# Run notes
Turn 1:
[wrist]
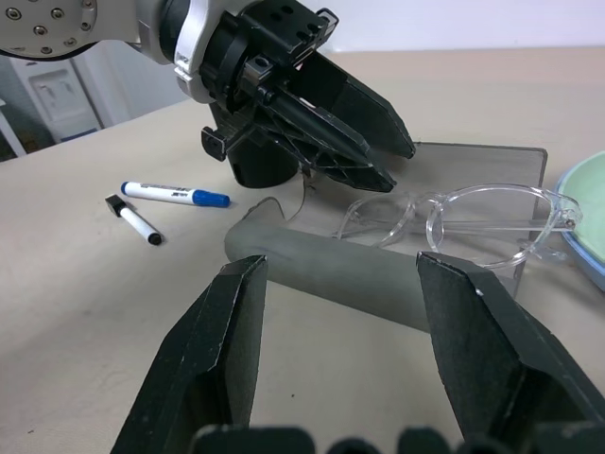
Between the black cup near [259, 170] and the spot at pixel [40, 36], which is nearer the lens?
the spot at pixel [40, 36]
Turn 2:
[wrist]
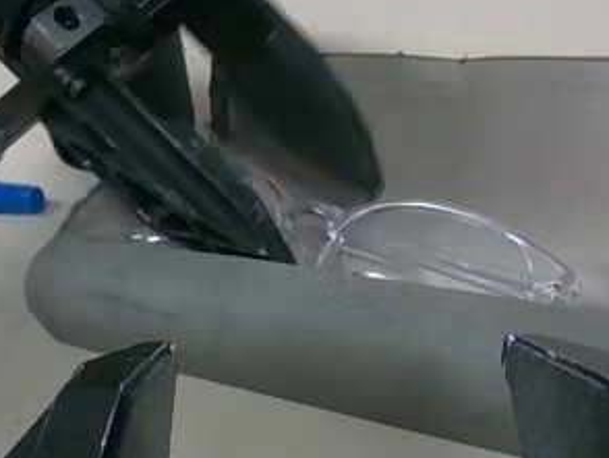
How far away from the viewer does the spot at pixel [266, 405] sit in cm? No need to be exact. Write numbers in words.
nineteen centimetres
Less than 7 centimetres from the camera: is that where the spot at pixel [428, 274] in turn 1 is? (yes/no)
no
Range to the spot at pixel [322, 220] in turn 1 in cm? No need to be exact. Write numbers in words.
twenty-four centimetres
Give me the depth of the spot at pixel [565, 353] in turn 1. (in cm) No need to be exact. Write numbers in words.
six centimetres
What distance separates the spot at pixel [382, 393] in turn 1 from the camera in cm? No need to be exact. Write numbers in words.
fifteen centimetres
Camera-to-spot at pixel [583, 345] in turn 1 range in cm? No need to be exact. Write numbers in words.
fifteen centimetres
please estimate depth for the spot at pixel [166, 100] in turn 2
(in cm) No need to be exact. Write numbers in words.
twenty-two centimetres
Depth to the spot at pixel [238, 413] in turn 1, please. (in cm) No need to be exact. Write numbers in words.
seven centimetres
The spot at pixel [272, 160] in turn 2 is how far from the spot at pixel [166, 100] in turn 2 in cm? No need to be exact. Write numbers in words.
three centimetres
